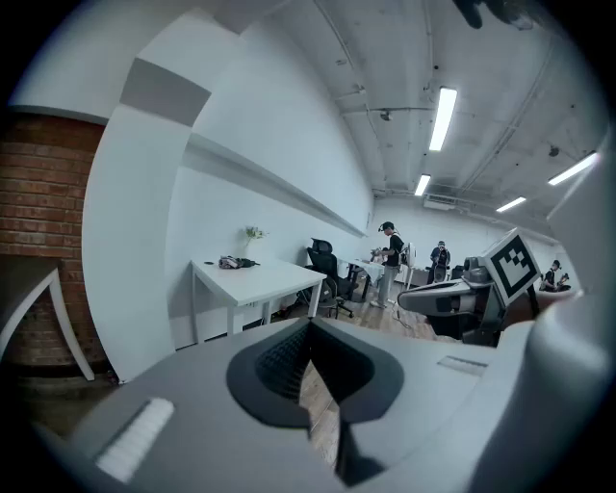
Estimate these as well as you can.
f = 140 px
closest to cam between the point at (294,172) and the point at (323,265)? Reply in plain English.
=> the point at (294,172)
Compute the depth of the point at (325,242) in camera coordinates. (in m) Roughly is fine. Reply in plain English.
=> Maybe 1.7 m.
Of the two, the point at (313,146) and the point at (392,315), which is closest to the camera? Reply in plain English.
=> The point at (313,146) is nearer the lens.
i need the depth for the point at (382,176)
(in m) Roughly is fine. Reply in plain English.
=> I'd estimate 3.8 m.
